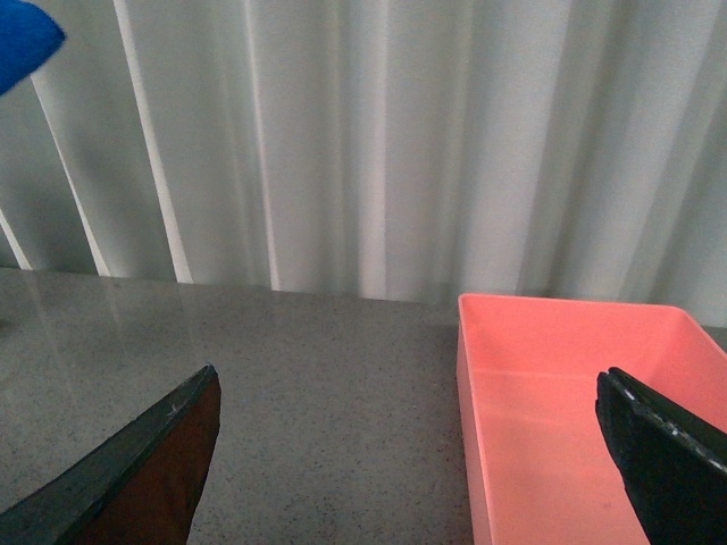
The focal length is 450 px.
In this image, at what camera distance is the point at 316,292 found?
0.736m

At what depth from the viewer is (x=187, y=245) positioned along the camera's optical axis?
702 millimetres

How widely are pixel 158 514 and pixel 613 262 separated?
0.658 metres

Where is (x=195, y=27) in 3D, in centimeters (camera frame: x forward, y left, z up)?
(56.0, 21.0, 31.3)

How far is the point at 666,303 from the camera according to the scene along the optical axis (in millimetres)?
669

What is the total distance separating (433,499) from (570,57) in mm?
487

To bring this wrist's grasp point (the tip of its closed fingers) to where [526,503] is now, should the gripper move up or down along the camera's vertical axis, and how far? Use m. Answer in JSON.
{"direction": "down", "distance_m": 0.175}

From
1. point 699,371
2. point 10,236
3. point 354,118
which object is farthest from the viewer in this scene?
point 10,236

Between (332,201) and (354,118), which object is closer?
(354,118)

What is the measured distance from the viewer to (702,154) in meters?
0.552

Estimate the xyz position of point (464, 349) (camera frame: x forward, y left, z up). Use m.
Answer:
(0.433, -0.096, -0.068)

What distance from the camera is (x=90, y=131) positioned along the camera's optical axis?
0.639 metres

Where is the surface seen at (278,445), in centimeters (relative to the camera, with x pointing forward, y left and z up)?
(44.8, 8.4, -16.7)

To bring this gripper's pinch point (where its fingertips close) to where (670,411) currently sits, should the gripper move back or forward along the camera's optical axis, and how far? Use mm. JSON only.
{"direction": "back", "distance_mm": 20}

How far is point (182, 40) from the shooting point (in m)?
0.562

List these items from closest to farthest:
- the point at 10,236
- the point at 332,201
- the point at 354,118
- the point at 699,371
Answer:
the point at 699,371 → the point at 354,118 → the point at 332,201 → the point at 10,236

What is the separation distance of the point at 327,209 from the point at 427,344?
24.6 cm

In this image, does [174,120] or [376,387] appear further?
[174,120]

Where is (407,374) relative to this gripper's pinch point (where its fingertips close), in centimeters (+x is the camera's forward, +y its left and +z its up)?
(43.7, -4.4, -9.2)

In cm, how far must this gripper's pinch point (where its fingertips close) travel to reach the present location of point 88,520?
6.1

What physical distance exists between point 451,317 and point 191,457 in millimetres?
581

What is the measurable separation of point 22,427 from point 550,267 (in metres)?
0.695

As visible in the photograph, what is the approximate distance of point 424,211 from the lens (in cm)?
63.6

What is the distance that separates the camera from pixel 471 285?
681 millimetres

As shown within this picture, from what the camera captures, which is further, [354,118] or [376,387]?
[354,118]

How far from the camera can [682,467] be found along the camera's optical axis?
0.246 feet

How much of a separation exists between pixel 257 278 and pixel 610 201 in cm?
53.4
